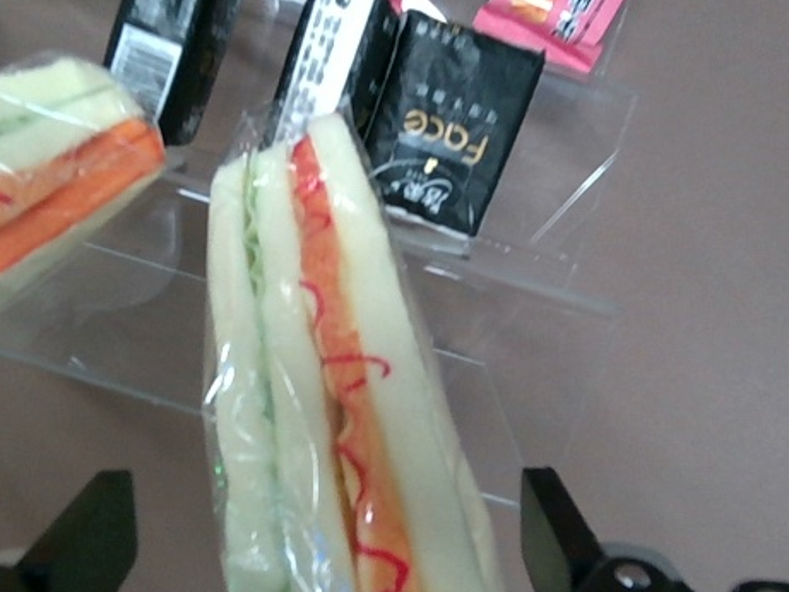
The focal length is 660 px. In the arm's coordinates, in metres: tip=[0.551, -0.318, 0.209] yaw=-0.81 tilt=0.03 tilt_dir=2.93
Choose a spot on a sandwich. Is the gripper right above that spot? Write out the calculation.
Sandwich: pixel (336, 421)
Going straight down, the gripper lands at: (334, 475)
Error right in the picture ≈ 0.002 m
Error up in the picture ≈ 0.015 m
Picture right, in the arm's axes = (cos(yaw), sin(yaw)) = (cos(-0.81), sin(-0.81)) = (0.689, -0.724)
Picture up, in the arm's axes = (-sin(yaw), cos(yaw)) = (0.724, 0.689)
Move = error right × picture right + error up × picture up = 0.002 × (0.689, -0.724) + 0.015 × (0.724, 0.689) = (0.012, 0.009) m
New position = tip + move = (0.551, -0.318) + (0.012, 0.009) = (0.563, -0.309) m
Distance to move = √(0.012² + 0.009²) = 0.015 m
Lined up (within 0.02 m)? 0.015 < 0.02, so yes
